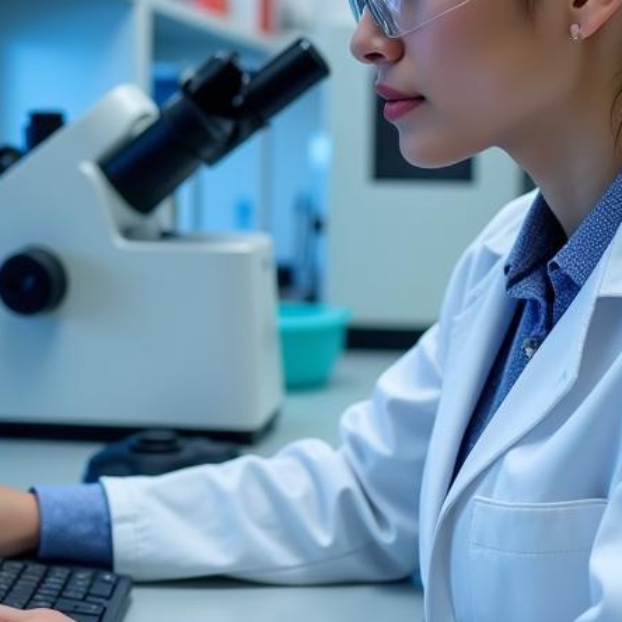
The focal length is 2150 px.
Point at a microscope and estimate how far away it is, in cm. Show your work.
Location: (130, 275)
Endpoints: (62, 434), (224, 53)
Span in the image = √((224 − 62)² + (434 − 53)²) = 414 px
Physical span ≈ 37.5 cm
Distance from the camera = focal length × physical span / span in the image = 2150 × 37.5 / 414 = 194.7 cm
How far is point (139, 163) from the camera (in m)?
1.94
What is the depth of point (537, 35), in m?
1.32
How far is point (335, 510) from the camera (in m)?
1.49
